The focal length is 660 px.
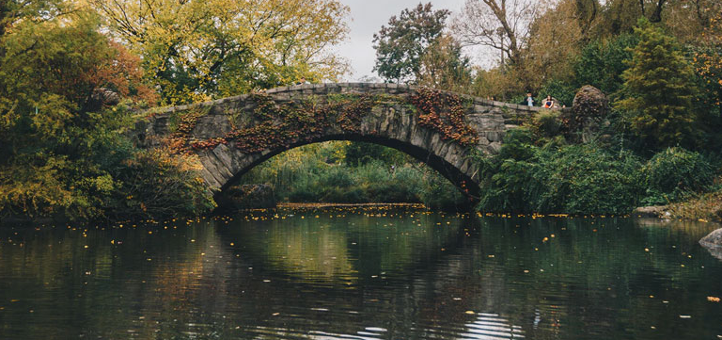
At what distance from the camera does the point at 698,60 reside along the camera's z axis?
61.0ft

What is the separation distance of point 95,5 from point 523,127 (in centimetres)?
1560

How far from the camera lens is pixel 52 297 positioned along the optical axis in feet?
17.8

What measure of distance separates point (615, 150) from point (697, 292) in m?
13.2

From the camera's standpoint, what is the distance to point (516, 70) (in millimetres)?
27985

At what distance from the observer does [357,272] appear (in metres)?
6.90

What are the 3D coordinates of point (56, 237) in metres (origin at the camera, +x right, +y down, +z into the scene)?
(-5.16, 1.15, 11.11)

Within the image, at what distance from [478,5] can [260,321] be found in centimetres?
2709

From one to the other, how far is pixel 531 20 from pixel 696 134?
12729 millimetres

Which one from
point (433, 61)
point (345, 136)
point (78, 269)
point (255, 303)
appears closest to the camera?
point (255, 303)

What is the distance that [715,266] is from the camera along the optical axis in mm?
7189

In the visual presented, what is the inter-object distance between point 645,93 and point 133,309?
15.9 m

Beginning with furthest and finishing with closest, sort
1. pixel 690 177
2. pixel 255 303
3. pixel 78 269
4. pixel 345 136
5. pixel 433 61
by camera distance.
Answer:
pixel 433 61 → pixel 345 136 → pixel 690 177 → pixel 78 269 → pixel 255 303

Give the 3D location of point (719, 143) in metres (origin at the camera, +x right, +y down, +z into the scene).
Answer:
(9.59, -0.70, 17.76)

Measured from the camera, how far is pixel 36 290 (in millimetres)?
5726

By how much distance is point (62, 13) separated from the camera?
15.6m

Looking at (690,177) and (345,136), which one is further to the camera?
(345,136)

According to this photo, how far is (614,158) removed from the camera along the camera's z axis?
58.3 ft

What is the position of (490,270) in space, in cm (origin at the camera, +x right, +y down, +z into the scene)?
(137, 107, 700)

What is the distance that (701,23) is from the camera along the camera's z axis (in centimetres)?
2410

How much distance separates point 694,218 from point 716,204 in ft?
1.75

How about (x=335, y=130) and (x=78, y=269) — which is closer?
(x=78, y=269)
